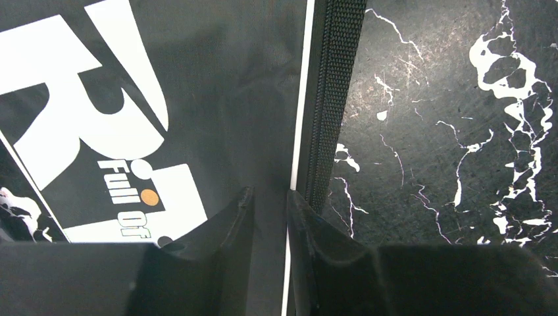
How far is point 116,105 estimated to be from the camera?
153mm

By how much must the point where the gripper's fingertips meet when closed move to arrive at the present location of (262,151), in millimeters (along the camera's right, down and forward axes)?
(-4, -23, 8)

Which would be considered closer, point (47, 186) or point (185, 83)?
point (185, 83)

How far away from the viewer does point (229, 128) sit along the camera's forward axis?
0.503 ft

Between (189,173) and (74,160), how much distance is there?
70 millimetres

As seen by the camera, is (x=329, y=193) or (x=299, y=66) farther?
(x=329, y=193)

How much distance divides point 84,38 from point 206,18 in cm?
6.4

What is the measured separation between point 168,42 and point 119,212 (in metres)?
0.111

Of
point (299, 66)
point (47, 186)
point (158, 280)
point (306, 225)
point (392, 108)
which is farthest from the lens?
point (47, 186)

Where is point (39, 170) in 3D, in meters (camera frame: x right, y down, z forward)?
(-0.144, 0.006, 0.174)

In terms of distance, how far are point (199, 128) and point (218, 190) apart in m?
0.039

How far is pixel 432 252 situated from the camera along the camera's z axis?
0.033 m

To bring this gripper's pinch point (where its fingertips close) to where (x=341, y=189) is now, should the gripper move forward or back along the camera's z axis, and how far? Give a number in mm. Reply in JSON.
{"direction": "forward", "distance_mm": 31}

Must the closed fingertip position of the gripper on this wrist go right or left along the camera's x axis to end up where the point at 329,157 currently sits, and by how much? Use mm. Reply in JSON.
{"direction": "right", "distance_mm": 34}

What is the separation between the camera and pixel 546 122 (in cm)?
15.5

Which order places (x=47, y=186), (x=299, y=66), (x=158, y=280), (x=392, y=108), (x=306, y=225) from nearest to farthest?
(x=158, y=280) < (x=306, y=225) < (x=299, y=66) < (x=392, y=108) < (x=47, y=186)

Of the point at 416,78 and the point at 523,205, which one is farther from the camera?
the point at 523,205

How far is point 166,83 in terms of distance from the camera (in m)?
0.146

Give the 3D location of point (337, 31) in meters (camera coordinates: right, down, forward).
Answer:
(0.030, -0.061, 0.134)

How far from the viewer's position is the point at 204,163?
16.3 centimetres

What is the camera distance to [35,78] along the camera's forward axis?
151 mm

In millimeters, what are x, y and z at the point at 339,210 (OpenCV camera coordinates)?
(43, 32, 186)

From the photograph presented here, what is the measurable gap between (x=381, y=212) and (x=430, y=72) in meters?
0.088

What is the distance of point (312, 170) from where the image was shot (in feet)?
0.528

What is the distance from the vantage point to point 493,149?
0.163m

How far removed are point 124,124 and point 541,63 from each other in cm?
22.1

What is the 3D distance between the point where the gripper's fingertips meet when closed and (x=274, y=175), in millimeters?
16
